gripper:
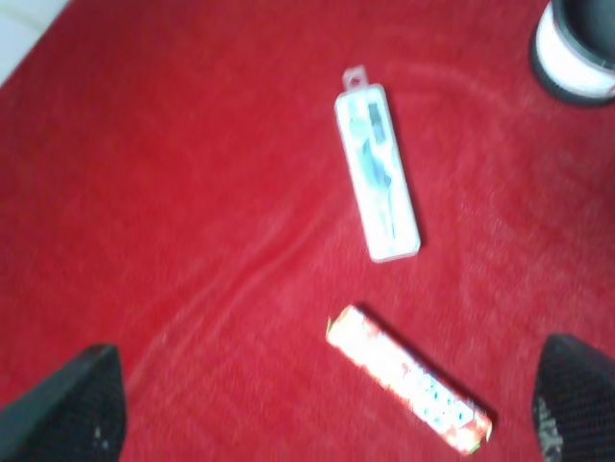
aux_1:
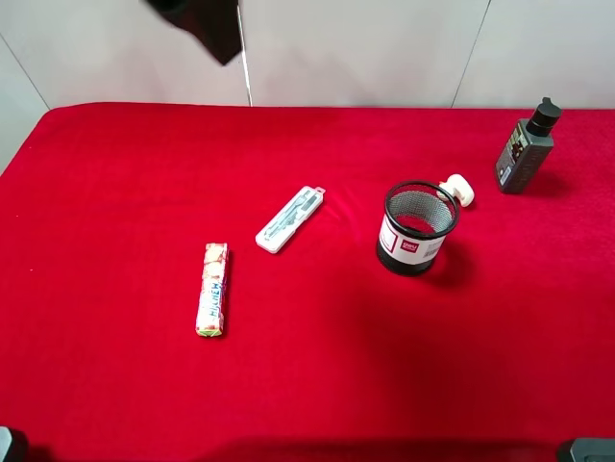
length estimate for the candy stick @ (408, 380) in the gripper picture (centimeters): 13
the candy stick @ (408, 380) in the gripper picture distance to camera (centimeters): 41
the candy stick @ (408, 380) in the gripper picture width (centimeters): 3
